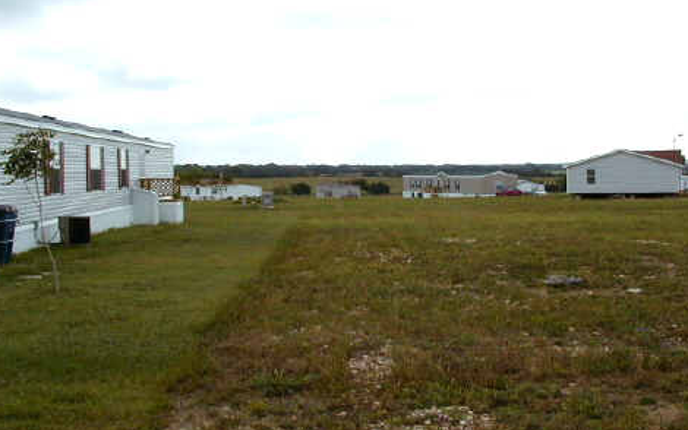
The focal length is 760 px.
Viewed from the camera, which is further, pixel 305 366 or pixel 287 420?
pixel 305 366

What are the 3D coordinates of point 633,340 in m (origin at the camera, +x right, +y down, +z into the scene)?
(2.68, 1.16, 7.01)

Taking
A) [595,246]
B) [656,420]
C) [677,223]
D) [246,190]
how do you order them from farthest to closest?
[246,190]
[677,223]
[595,246]
[656,420]

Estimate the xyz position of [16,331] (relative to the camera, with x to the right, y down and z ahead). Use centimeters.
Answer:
(-321, 114, 747)

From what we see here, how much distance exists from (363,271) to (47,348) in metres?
6.13

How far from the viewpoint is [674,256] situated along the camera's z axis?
1320cm

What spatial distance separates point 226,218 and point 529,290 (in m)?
18.1

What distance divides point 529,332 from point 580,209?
2486cm

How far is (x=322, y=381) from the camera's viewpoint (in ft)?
19.2

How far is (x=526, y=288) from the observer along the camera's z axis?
1017 cm

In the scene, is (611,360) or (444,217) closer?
(611,360)

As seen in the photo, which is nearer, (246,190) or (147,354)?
(147,354)

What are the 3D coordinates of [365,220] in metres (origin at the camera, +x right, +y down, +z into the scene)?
(0.73, 0.18, 26.15)

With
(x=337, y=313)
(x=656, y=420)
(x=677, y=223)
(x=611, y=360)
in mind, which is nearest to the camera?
(x=656, y=420)

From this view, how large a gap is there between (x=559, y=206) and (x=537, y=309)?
26.5 m

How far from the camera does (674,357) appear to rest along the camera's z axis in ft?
20.8

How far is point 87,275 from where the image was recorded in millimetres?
11562

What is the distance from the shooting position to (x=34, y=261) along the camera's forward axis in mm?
13487

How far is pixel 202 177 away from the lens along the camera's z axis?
101 ft

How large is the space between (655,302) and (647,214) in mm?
19452

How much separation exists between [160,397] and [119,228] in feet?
54.8

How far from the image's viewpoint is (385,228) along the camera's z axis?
2146 cm

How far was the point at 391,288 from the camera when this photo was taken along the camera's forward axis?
10215 millimetres
